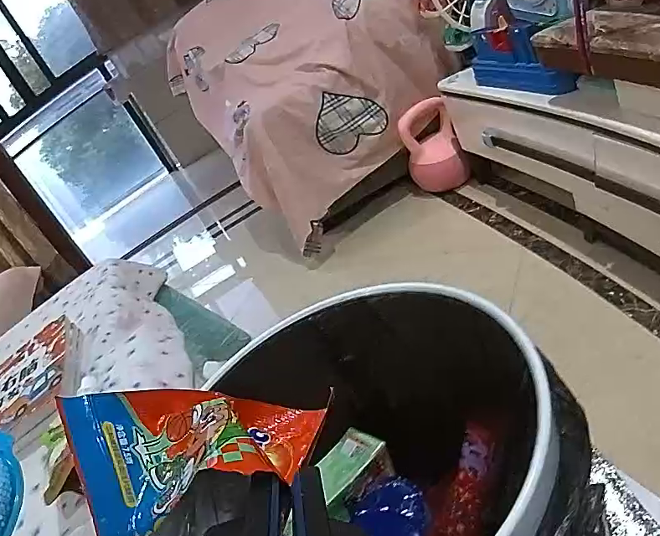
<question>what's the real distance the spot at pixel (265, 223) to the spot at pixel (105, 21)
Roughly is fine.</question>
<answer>Straight-line distance, the spot at pixel (265, 223) to the spot at pixel (105, 21): 7 ft.</answer>
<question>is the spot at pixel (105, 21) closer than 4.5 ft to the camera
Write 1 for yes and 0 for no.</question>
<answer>0</answer>
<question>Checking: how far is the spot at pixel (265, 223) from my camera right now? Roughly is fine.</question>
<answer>The image puts the spot at pixel (265, 223) at a depth of 6 ft.</answer>
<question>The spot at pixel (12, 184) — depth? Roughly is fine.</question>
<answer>Seen from the camera, the spot at pixel (12, 184) lies at a depth of 7 ft.</answer>
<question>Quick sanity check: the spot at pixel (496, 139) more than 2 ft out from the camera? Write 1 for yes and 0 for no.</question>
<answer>1</answer>
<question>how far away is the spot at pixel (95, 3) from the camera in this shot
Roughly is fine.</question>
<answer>The distance from the camera to the spot at pixel (95, 3) is 10 ft.</answer>
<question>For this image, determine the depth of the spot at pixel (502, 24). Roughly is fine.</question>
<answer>Looking through the camera, the spot at pixel (502, 24) is about 3 ft away.</answer>
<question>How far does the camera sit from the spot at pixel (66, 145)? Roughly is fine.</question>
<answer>Along the camera's viewing axis, the spot at pixel (66, 145) is 11 ft out.</answer>
